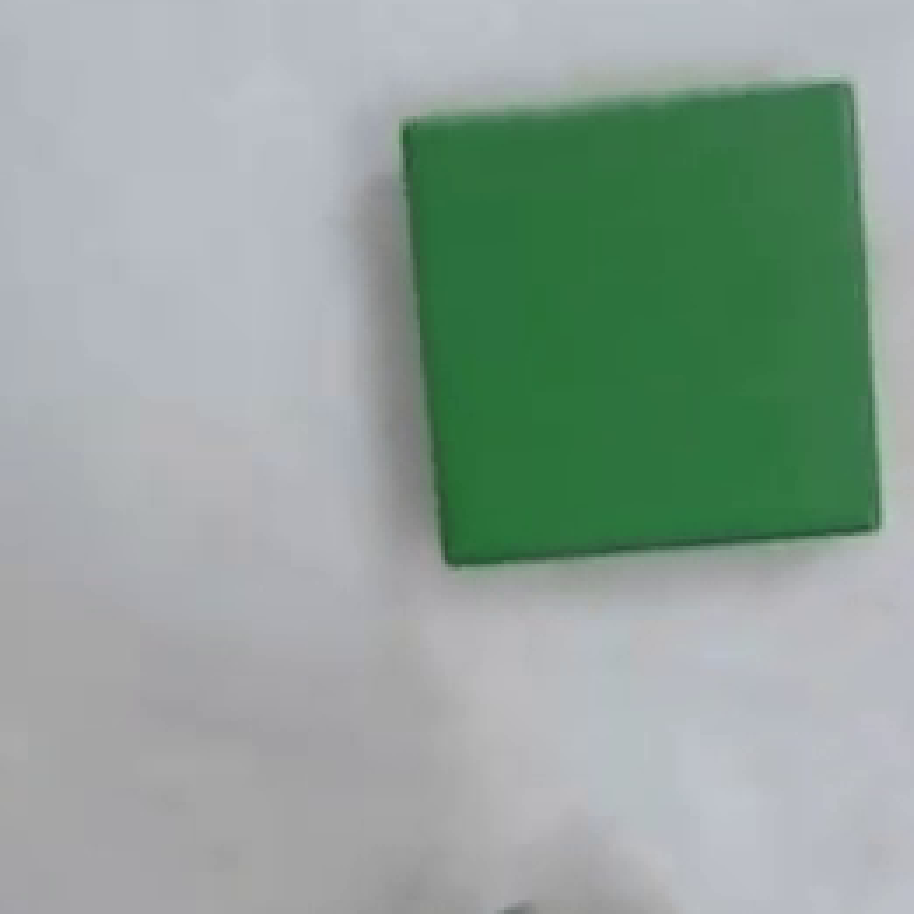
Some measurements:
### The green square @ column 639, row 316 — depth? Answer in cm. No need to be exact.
~12 cm

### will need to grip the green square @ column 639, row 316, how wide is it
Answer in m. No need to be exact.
~0.03 m

